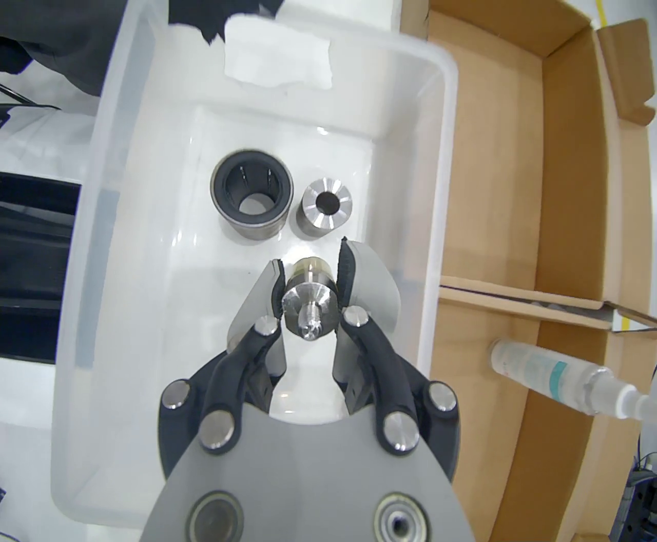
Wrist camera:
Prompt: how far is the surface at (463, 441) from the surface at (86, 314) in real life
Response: 0.343 m

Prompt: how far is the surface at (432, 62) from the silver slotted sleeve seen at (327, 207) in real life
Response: 0.116 m

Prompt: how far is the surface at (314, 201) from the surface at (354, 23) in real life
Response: 0.109 m

